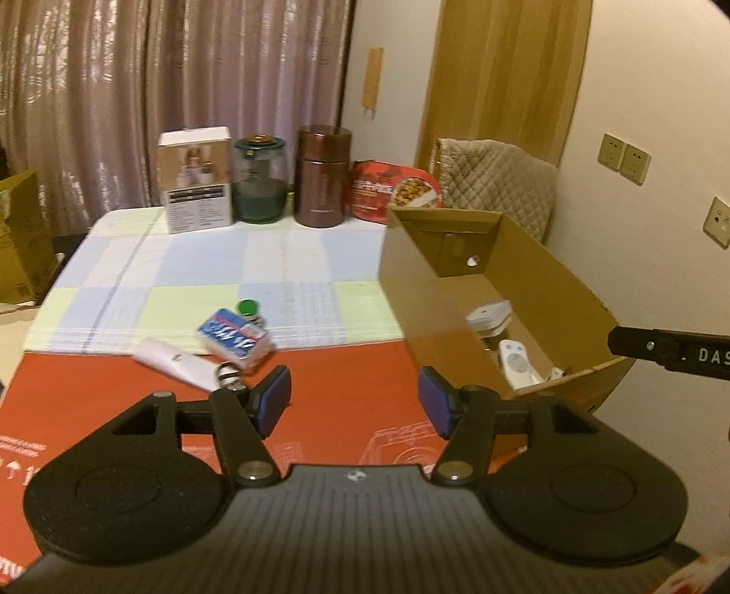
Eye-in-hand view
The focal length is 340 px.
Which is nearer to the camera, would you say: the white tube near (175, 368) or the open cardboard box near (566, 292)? The white tube sits closer.
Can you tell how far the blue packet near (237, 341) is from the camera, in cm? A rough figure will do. That's 38 cm.
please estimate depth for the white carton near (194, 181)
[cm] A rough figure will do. Its depth is about 56 cm.
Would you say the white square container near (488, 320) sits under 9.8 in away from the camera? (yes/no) no
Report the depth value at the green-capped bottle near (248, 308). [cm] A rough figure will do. Around 42 cm.
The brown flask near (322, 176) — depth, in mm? That's 624 mm.
